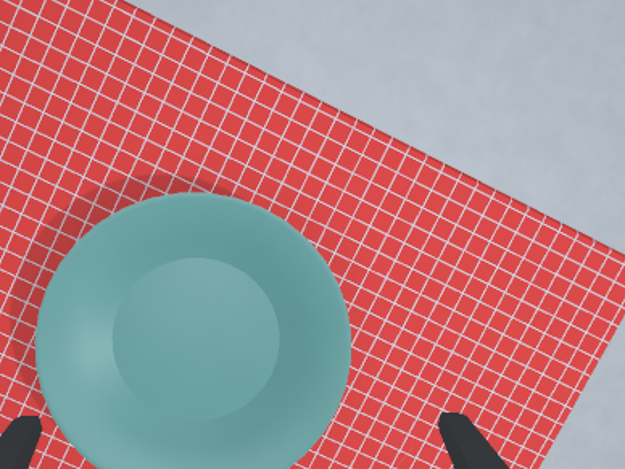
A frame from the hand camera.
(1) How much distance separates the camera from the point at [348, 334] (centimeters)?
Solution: About 28.1 cm from the camera.
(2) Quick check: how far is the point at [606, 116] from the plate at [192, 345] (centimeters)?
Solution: ~124.2 cm
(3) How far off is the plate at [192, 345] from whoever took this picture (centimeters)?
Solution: Estimated at 28.4 cm.
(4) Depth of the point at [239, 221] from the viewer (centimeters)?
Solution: 26.9 cm.
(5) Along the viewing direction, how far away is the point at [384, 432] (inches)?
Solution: I'd estimate 12.4 in.
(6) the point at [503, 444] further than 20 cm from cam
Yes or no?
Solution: Yes
